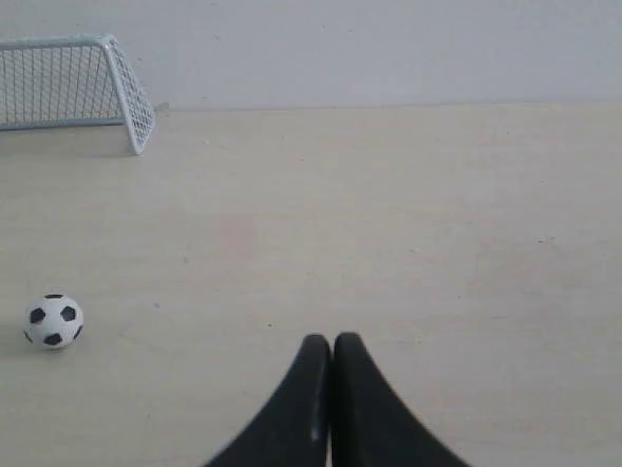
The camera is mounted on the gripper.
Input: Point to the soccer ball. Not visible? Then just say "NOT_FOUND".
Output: column 53, row 320
